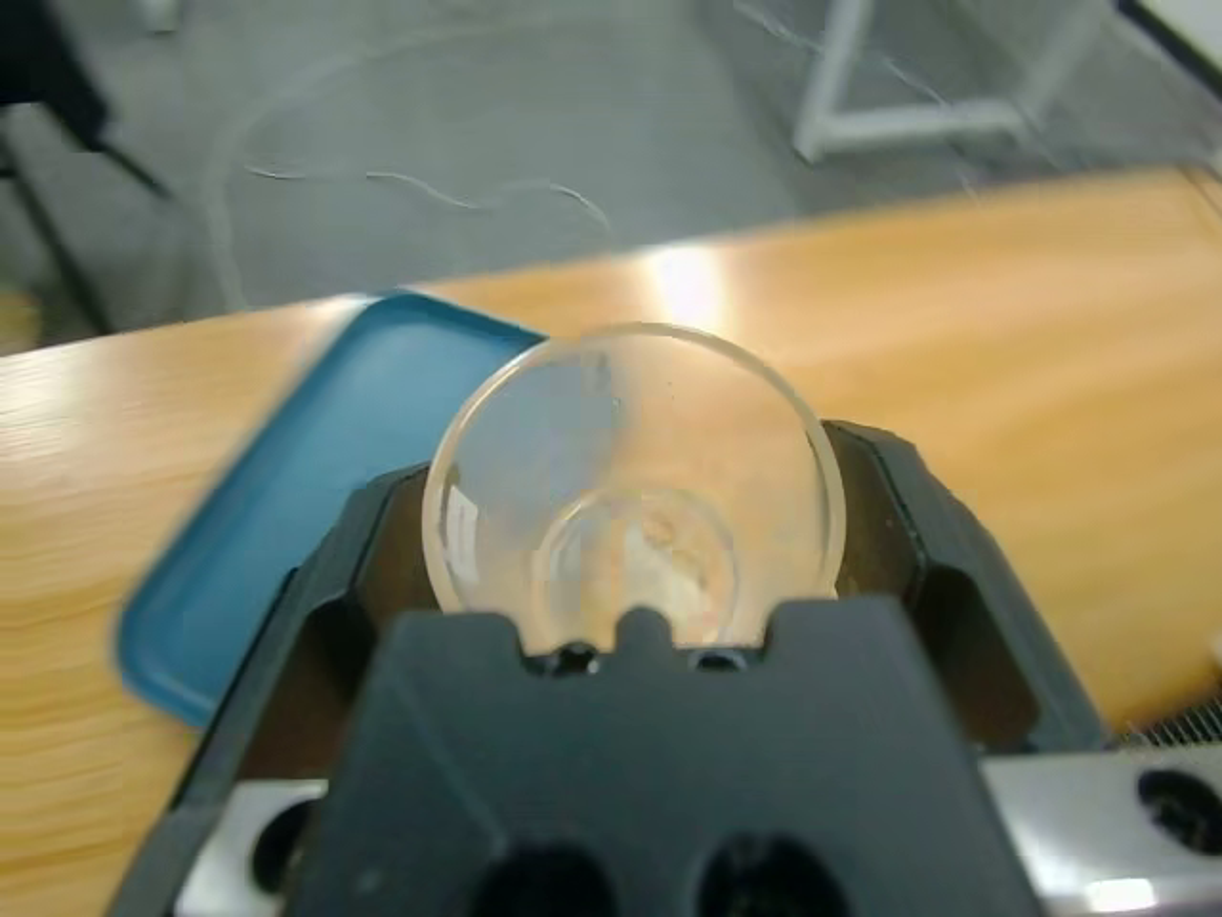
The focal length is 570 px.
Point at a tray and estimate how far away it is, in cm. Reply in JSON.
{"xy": [306, 478], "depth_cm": 28.8}
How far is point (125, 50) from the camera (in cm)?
174.7
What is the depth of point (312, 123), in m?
1.596
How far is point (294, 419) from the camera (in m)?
0.301
